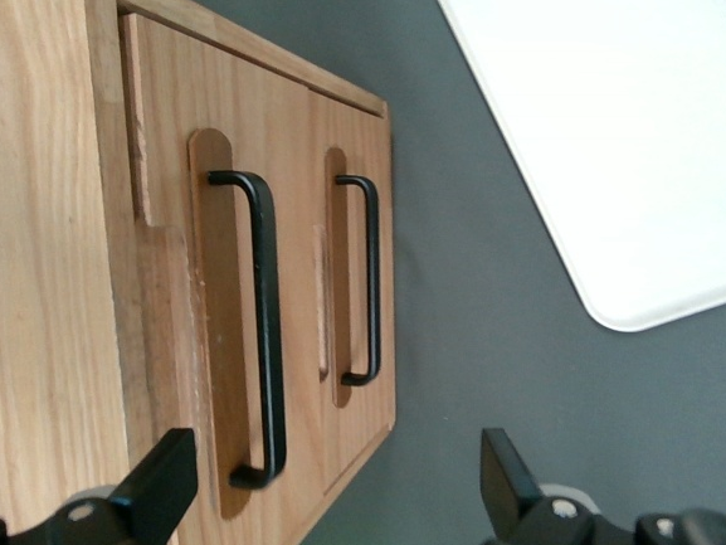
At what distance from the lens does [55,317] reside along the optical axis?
0.217 meters

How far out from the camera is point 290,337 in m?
0.328

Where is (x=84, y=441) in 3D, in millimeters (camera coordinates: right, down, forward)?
(-128, 78, 221)

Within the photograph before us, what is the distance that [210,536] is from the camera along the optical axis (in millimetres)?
253

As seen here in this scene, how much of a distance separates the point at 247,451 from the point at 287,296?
100 millimetres

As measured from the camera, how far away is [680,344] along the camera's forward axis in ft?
1.360

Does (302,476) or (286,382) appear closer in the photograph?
(286,382)

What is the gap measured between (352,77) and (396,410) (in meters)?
0.364

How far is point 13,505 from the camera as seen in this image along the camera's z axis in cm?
25.6

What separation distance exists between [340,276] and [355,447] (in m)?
0.163

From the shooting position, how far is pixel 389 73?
488 millimetres

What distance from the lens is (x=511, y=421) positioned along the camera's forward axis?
0.487 meters

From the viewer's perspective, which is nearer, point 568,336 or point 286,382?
point 286,382

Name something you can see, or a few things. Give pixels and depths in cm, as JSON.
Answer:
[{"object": "beige tray", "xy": [609, 120], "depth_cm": 41.1}]

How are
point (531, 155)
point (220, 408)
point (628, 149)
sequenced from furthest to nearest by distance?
point (531, 155) > point (628, 149) > point (220, 408)

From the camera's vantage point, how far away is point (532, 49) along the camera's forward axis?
0.427m

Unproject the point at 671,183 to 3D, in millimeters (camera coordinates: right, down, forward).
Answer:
(256, -74, 399)

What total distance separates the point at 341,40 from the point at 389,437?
0.435 metres
